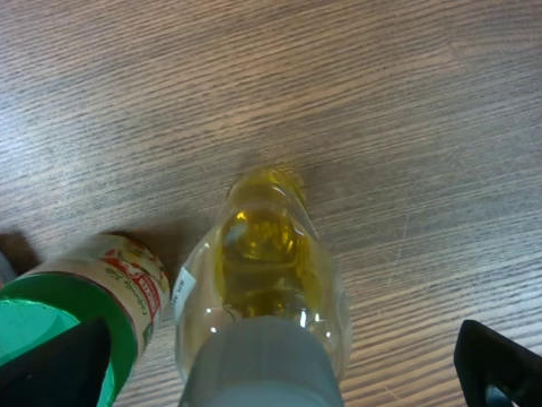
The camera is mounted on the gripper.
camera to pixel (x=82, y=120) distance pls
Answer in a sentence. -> The depth of pixel (x=82, y=120) is 20.3 cm.
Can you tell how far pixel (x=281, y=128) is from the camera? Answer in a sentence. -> The range from the camera to pixel (x=281, y=128) is 20.4 cm.
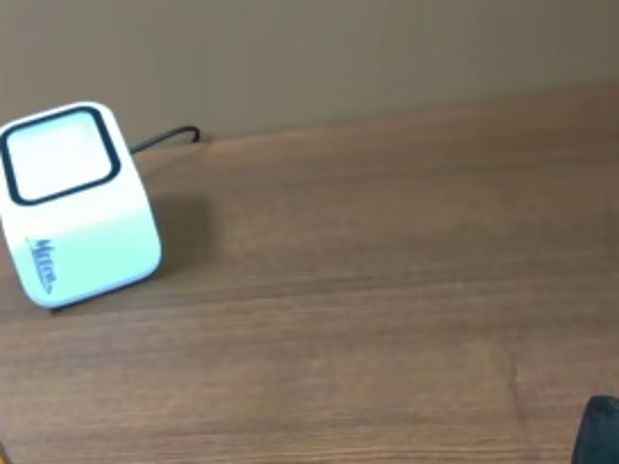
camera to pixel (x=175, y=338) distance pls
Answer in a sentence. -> The depth of pixel (x=175, y=338) is 41.5 cm.
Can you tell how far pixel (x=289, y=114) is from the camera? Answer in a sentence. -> The range from the camera to pixel (x=289, y=114) is 62.9 cm.
